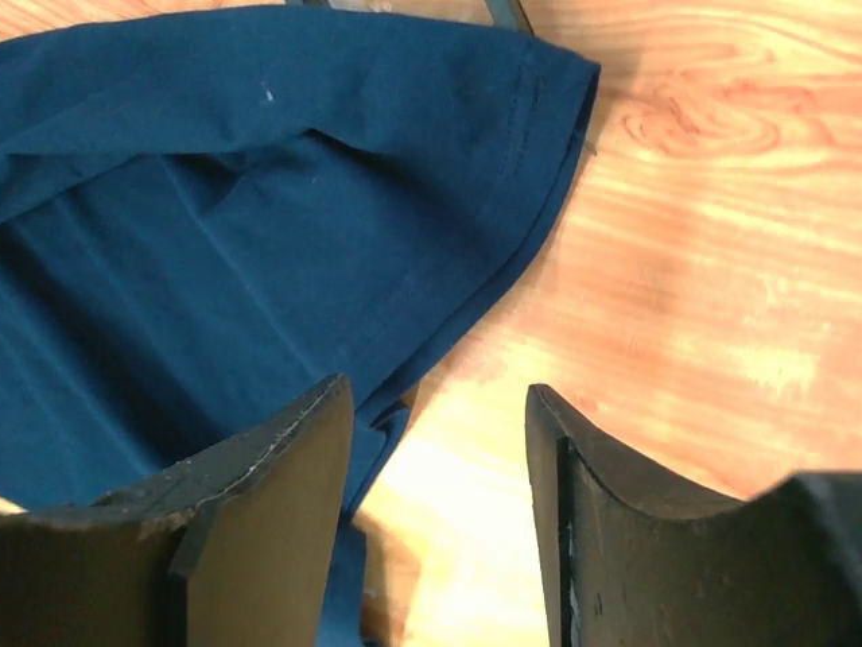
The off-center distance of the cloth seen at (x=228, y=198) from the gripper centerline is 82 mm to the left.
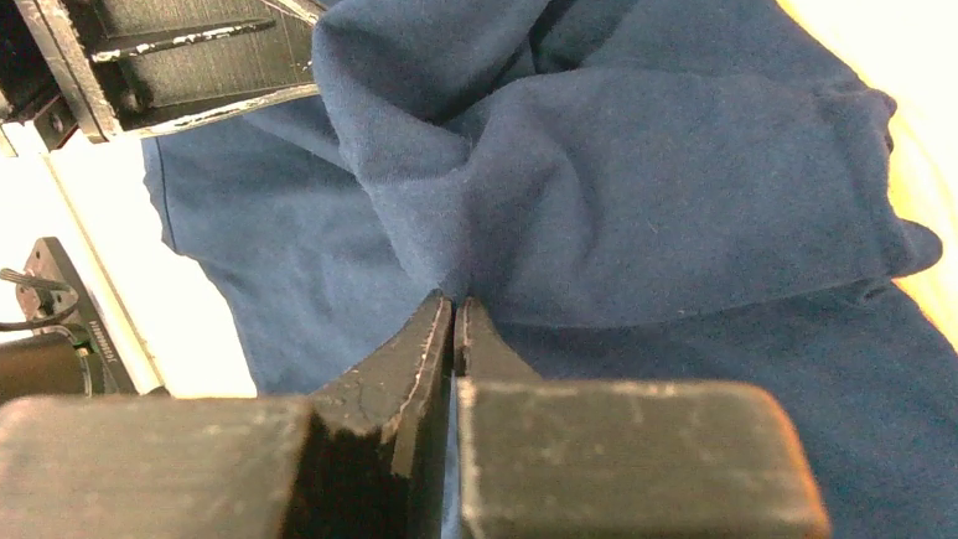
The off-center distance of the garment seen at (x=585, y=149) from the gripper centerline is 37 mm to the right.
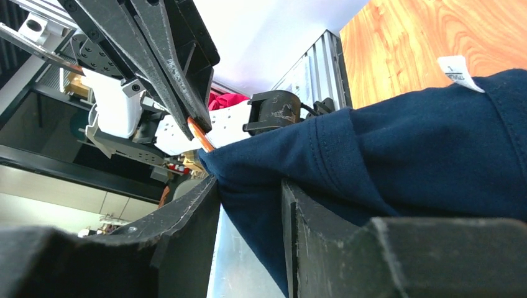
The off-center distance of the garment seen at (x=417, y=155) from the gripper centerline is 81 mm to the right.
